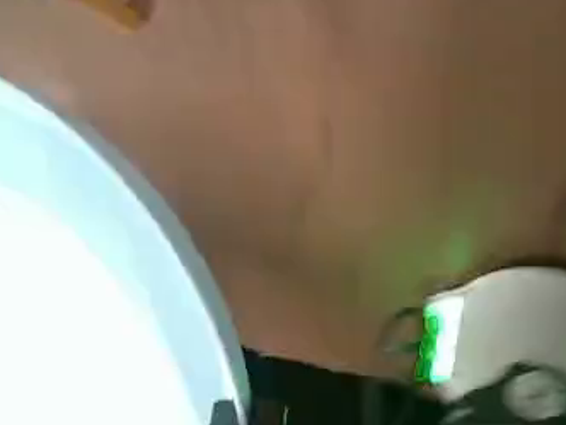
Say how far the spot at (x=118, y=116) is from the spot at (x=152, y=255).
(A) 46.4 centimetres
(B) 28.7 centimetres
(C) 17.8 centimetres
(A) 46.4 centimetres
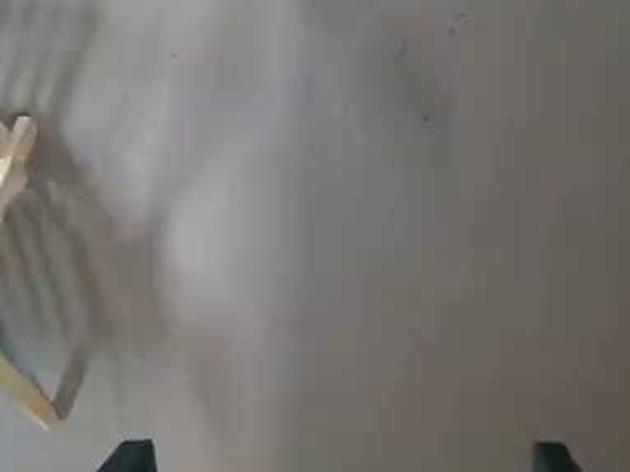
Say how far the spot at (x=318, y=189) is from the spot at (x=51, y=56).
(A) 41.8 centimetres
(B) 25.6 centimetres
(B) 25.6 centimetres
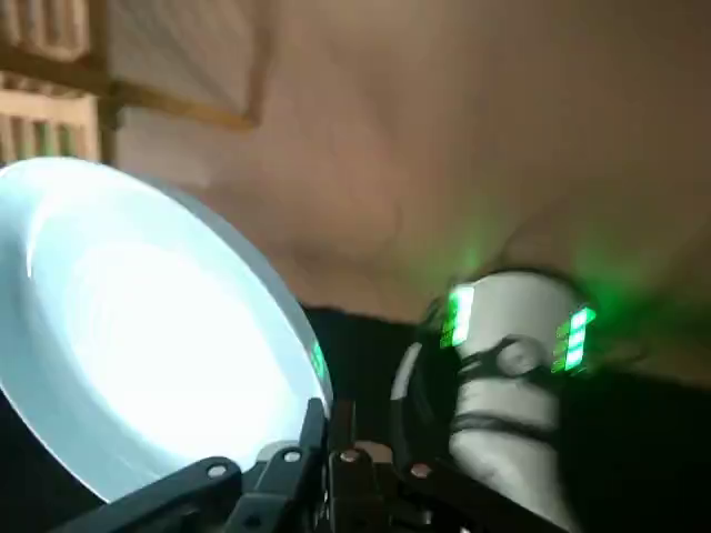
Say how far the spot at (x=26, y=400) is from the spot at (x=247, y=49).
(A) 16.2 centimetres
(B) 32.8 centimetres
(B) 32.8 centimetres
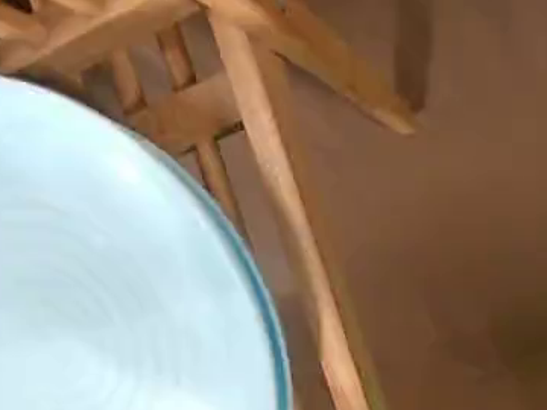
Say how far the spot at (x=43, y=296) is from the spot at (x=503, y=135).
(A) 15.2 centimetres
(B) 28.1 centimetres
(B) 28.1 centimetres
